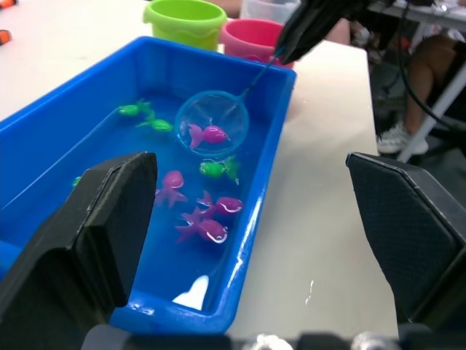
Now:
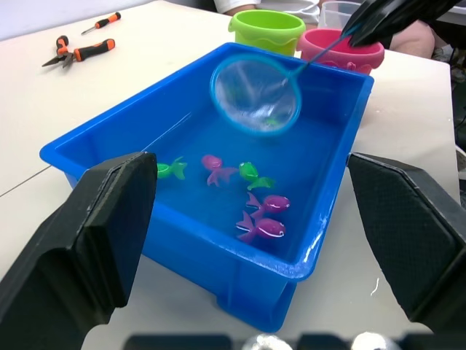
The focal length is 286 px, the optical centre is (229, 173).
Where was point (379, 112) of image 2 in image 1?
[306, 103]
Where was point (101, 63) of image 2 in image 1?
out of view
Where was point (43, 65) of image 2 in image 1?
out of view
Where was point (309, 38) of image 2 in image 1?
[231, 30]
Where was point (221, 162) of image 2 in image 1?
hidden
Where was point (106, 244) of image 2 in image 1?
on the gripper
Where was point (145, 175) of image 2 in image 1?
on the gripper
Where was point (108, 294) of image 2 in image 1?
on the gripper
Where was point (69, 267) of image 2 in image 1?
on the gripper
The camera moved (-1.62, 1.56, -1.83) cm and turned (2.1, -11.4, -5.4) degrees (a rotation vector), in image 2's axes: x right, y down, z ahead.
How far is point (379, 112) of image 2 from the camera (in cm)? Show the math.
Match in image 1: (306, 103)
Lens distortion: small
Without the rotation = (306, 103) rotated by (-2.1, 11.4, 5.4) degrees = (377, 120)
Parallax in y = 120 - 112 = 8 px, too small to triangulate
Depth by eye ~ 41.9 cm
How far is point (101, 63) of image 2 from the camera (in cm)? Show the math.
Match in image 1: out of view, so can't triangulate
Depth by eye ~ 48.7 cm
